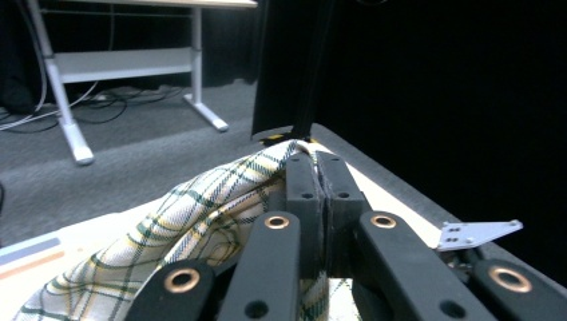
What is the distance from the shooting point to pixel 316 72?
4.753ft

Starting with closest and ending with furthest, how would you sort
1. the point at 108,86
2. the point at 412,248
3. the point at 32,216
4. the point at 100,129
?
the point at 412,248
the point at 32,216
the point at 100,129
the point at 108,86

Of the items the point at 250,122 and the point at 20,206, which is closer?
the point at 20,206

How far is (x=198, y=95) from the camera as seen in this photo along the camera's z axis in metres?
1.886

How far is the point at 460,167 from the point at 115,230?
129.6cm

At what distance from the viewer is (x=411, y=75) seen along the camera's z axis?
49.66 inches

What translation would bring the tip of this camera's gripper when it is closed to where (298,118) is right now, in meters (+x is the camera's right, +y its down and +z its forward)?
(0.075, -0.246, 1.522)

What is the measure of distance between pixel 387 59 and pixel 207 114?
1094 millimetres

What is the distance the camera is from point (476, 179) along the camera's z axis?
1189mm

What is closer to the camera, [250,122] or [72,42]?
[72,42]

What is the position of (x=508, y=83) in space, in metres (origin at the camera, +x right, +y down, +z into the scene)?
(0.800, -0.275, 1.023)

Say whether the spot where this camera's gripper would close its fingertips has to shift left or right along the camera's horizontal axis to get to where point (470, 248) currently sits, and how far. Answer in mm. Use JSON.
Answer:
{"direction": "right", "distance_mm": 212}

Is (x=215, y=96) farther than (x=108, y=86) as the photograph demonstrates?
Yes

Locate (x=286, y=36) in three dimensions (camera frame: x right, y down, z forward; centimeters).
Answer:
(1.3, -55.1, 128.6)

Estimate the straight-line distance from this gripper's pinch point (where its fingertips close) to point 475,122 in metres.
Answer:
1.274

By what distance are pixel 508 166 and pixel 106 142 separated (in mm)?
1818

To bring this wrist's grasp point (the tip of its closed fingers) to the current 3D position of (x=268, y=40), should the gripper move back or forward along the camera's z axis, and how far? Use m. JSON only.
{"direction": "forward", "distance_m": 1.131}

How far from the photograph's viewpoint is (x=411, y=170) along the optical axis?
1396 millimetres

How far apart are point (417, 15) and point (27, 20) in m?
1.711

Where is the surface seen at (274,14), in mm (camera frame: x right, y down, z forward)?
(-37, -603, 1189)

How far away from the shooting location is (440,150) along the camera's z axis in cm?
126.5

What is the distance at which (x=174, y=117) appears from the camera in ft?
5.917

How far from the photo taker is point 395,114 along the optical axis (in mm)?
1370

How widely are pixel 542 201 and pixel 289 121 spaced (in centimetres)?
115.0

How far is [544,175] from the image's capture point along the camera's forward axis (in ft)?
3.364

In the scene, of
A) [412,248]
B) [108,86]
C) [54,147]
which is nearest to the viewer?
[412,248]

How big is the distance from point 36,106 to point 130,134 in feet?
1.629
